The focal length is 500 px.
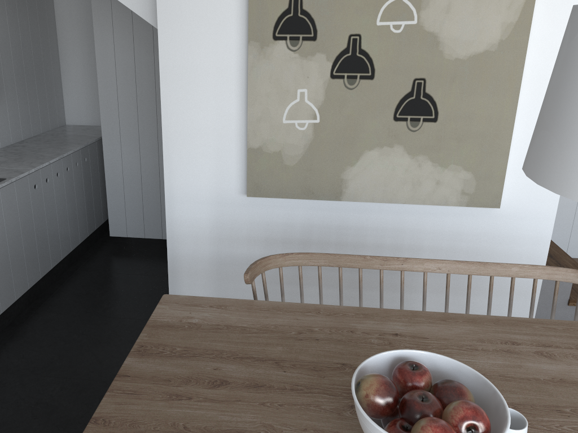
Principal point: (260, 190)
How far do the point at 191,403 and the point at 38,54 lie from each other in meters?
3.96

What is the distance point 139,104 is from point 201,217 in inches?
58.7

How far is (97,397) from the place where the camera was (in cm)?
252

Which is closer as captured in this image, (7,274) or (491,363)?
(491,363)

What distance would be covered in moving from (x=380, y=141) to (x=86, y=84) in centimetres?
328

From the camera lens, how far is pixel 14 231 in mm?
3136

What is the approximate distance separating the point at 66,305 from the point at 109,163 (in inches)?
47.3

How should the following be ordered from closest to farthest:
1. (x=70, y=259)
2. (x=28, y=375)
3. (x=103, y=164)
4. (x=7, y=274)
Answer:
(x=28, y=375) < (x=7, y=274) < (x=70, y=259) < (x=103, y=164)

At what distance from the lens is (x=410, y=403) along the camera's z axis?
103cm

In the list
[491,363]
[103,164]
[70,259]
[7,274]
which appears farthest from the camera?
[103,164]

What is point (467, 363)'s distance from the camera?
140 centimetres

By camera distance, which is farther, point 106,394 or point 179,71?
point 179,71

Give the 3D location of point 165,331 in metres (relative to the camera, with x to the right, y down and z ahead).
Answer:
(-0.29, 0.44, 1.53)

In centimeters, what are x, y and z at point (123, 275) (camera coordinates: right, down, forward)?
(-104, 65, 378)

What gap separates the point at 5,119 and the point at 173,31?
2.13 m

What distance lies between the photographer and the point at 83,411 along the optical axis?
2426 mm

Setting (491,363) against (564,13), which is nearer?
(491,363)

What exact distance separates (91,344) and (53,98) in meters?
2.61

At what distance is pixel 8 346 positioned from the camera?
2918 mm

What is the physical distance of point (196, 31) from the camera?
98.0 inches

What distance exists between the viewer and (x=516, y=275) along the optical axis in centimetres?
188

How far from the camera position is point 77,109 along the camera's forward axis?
15.9 feet

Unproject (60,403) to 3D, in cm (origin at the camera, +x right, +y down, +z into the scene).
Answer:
(-99, 106, 248)
